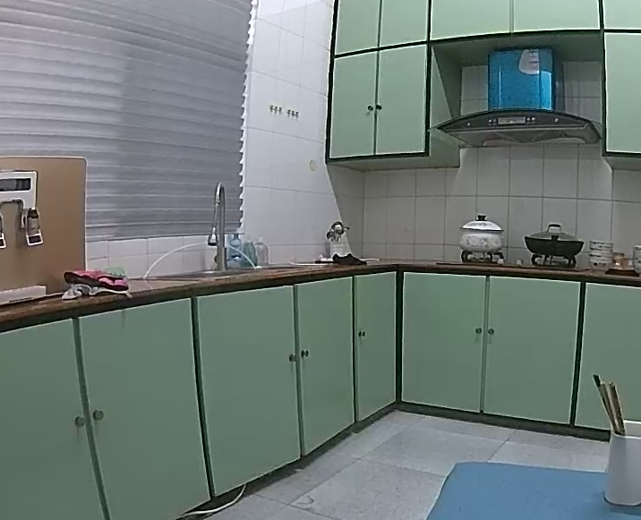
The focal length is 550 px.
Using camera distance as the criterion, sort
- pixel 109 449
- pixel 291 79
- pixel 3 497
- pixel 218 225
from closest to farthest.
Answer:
pixel 3 497 < pixel 109 449 < pixel 218 225 < pixel 291 79

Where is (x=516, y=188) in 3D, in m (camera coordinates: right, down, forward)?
(1.093, -0.438, 3.008)

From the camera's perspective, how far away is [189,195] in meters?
2.42

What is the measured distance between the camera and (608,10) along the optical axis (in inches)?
89.14

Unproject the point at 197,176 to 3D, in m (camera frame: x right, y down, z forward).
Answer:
(-0.566, -0.390, 2.460)

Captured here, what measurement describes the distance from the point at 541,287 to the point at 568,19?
4.554 ft

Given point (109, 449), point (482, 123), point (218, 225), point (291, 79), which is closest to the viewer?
point (109, 449)

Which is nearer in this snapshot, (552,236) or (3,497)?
(3,497)

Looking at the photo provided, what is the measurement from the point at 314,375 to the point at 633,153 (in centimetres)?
175.7

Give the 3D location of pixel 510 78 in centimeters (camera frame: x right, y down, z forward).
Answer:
(95.0, -100.9, 271.9)

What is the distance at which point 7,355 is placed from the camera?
47.29 inches

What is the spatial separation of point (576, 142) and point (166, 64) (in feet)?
7.03

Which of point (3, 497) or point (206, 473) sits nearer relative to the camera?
point (3, 497)

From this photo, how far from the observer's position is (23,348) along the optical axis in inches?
48.81

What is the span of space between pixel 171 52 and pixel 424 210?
1.80m

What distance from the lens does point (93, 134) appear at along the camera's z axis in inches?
79.32

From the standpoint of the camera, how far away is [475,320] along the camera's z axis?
2.60 m

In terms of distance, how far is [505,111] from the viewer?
255.0cm

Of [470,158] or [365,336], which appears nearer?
[365,336]

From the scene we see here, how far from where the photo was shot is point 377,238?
3.54 m

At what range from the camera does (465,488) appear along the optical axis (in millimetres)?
824

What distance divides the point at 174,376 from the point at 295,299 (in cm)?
64.3

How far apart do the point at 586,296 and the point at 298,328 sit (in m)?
1.29
